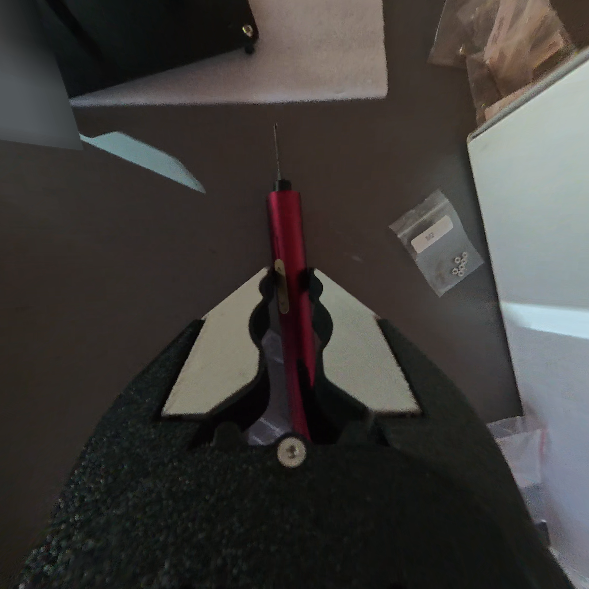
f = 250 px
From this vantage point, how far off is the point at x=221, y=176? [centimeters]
15.3 centimeters
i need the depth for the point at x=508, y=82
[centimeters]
16.2 centimeters
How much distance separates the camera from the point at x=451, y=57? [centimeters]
16.1 centimeters
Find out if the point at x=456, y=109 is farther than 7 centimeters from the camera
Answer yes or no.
Yes
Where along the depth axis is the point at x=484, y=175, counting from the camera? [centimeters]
15.8 centimeters
